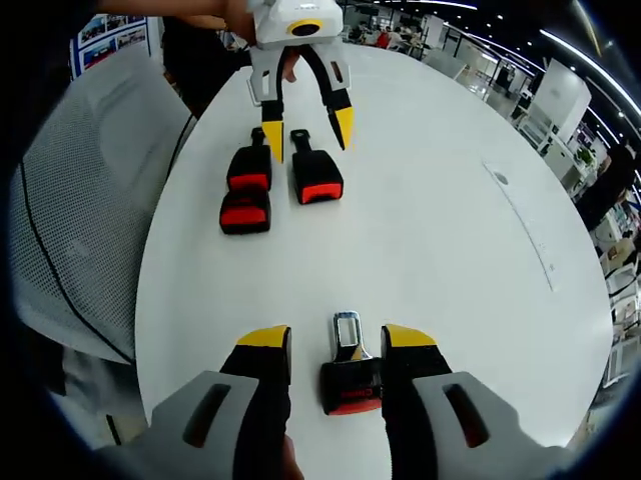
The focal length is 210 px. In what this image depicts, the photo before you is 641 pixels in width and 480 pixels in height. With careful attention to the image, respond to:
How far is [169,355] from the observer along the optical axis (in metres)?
0.133

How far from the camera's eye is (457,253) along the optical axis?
0.745ft

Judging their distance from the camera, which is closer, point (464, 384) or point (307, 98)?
point (464, 384)

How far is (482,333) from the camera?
0.174 metres

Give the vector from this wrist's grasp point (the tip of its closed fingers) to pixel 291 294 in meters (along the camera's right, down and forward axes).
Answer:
(-0.036, -0.011, 0.058)

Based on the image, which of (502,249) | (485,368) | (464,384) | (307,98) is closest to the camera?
(464,384)

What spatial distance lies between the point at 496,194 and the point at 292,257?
15.54 inches

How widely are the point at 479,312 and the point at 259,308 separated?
9.30 inches

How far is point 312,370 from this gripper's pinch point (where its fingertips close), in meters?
0.055

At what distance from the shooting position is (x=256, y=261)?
0.196 metres

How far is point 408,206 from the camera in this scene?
257 millimetres

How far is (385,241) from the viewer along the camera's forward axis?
0.224m

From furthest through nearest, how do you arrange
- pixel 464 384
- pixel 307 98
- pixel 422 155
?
pixel 307 98
pixel 422 155
pixel 464 384

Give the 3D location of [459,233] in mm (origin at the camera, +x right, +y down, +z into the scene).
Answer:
(176, -6, 244)

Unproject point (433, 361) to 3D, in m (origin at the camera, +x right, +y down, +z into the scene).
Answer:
(0.043, 0.050, 0.068)

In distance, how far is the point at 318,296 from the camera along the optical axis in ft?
0.608

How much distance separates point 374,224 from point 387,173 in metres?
0.099

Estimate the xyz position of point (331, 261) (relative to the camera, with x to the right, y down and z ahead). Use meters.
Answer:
(0.004, 0.023, 0.205)

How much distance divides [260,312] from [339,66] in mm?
251

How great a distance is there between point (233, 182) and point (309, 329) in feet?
0.549

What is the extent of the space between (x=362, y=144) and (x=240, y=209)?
0.737 ft

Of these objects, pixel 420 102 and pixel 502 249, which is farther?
pixel 420 102

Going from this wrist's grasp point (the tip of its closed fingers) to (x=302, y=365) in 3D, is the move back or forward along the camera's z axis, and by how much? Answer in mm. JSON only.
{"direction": "forward", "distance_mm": 26}

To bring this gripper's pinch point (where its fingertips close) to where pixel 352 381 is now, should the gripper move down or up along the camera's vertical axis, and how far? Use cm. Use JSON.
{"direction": "down", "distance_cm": 4.2}

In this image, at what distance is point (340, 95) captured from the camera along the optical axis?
0.609 feet

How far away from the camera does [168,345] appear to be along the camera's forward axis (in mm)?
138
